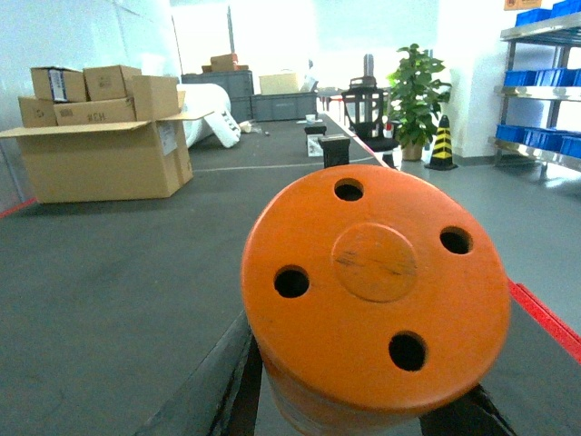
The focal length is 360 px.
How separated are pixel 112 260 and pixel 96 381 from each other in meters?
0.38

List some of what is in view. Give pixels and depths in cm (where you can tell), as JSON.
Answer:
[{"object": "metal shelf", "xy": [522, 95]}, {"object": "small orange plastic cylinder cap", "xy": [377, 296], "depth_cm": 6.3}]

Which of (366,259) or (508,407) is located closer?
(366,259)

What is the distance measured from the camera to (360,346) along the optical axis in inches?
2.46

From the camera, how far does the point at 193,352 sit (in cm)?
51.0

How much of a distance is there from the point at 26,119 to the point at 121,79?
0.34 metres

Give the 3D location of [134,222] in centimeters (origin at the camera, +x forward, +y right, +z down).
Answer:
(100.9, -44.8, -1.4)

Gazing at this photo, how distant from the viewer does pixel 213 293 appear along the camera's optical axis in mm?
650

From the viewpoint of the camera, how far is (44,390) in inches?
18.18

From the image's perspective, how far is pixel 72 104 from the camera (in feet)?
3.69

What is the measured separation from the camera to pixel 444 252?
65 mm

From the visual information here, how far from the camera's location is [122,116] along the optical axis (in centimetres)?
112.4

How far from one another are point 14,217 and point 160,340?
0.91 meters

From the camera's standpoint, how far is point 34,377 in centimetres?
48.4

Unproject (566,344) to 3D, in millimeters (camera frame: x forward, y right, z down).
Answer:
(486, 362, 157)

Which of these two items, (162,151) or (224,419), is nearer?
(224,419)

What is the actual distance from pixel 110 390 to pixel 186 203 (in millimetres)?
747
